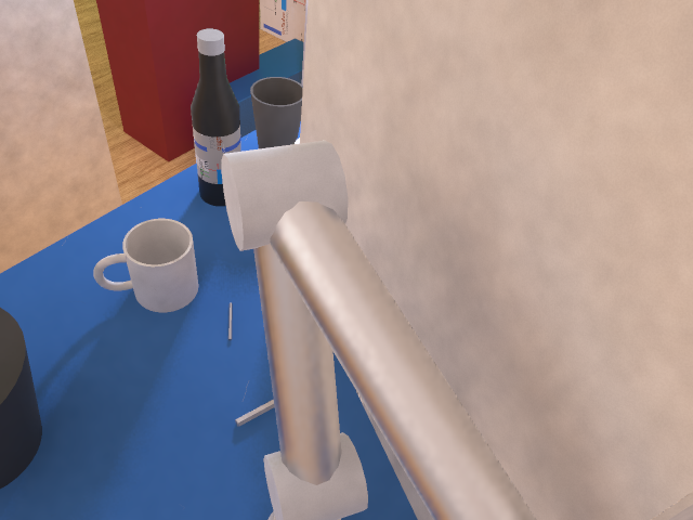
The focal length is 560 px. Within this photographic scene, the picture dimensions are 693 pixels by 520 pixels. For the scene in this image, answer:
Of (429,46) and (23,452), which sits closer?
(429,46)

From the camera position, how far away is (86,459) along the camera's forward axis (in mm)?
523

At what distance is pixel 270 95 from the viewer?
32.88 inches

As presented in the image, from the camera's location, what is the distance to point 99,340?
611mm

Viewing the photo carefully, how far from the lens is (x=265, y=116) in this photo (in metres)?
0.79

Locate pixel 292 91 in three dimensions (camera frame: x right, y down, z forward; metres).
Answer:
(-0.080, -0.248, 0.829)

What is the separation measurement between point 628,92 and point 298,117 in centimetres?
63.1

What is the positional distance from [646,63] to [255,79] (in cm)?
230.0

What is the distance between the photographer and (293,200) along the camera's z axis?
288 mm

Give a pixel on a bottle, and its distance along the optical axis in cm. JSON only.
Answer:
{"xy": [213, 117], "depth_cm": 67.4}

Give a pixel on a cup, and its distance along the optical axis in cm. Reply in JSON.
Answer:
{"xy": [276, 117], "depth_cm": 78.5}

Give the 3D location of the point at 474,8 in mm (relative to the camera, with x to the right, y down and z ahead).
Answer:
(65, -128, 288)

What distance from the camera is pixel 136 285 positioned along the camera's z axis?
62.1 centimetres

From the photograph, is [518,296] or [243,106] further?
[243,106]

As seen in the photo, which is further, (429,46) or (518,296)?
(429,46)

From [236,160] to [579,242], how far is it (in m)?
0.17

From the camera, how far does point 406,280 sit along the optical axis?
1.412ft

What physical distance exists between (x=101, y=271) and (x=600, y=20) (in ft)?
1.77

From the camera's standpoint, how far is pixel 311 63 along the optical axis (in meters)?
0.51

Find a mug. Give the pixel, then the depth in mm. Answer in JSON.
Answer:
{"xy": [156, 280], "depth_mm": 604}
